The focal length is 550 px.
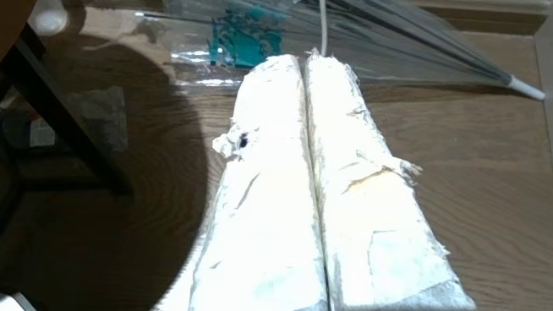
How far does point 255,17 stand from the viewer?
2.392ft

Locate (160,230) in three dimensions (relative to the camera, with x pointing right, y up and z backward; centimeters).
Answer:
(-16.1, -10.2, -74.9)

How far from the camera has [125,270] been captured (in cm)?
73.6

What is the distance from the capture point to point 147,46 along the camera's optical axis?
812mm

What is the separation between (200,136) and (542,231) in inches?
18.71

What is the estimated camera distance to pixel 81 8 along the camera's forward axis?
0.826 m

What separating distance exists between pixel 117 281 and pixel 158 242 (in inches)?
2.89

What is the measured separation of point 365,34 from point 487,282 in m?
0.356

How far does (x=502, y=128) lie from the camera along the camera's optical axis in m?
0.762

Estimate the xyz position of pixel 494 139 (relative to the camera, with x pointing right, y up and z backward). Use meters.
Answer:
(0.299, 0.024, -0.758)

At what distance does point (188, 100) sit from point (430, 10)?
39.2 centimetres

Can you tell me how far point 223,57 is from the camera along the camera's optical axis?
746mm

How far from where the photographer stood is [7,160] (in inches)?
29.05

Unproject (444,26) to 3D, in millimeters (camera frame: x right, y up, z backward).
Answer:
(233, 180, -751)

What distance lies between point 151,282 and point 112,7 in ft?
1.397

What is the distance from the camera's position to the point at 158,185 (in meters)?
0.763

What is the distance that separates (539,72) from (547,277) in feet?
0.978

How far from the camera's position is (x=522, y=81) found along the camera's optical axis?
2.598ft
